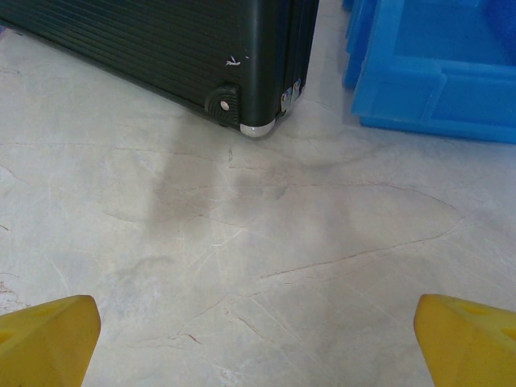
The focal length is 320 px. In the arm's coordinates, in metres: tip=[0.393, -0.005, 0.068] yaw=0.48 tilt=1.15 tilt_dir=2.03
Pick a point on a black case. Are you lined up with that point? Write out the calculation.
Black case: at (228, 58)
Going straight down, the gripper lands at: (251, 355)
Error right in the picture ≈ -0.013 m
Error up in the picture ≈ 0.120 m
Picture right, in the arm's axes = (cos(yaw), sin(yaw)) = (cos(0.48), sin(0.48)) = (0.887, 0.462)
Picture up, in the arm's axes = (-sin(yaw), cos(yaw)) = (-0.462, 0.887)
Move = error right * picture right + error up * picture up = -0.013 * (0.887, 0.462) + 0.120 * (-0.462, 0.887) = (-0.067, 0.100) m
Goal = tip + move = (0.393, -0.005) + (-0.067, 0.100) = (0.326, 0.095) m
Length of the move = sqrt((-0.067)^2 + 0.100^2) = 0.120 m
Lined up (within 0.02 m)? 0.120 >= 0.02, so no
